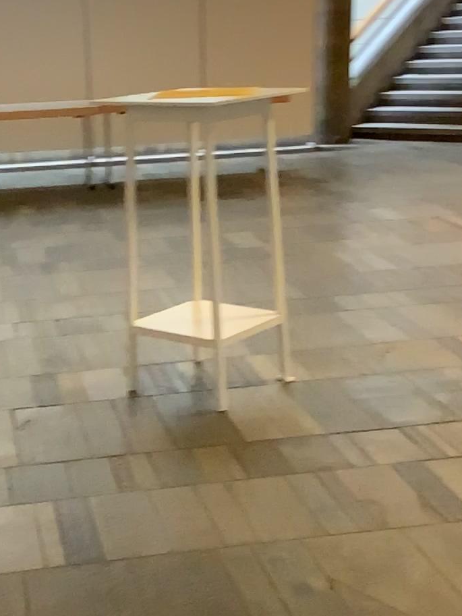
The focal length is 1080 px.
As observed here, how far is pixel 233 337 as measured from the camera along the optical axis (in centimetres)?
498

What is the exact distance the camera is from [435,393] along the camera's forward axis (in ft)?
14.2

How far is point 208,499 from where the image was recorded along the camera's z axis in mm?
3413

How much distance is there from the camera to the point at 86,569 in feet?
9.75

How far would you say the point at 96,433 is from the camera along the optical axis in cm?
399

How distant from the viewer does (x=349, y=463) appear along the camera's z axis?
3677 mm

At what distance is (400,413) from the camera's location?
13.5 ft

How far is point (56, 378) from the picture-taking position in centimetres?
461

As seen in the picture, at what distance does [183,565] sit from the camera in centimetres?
299
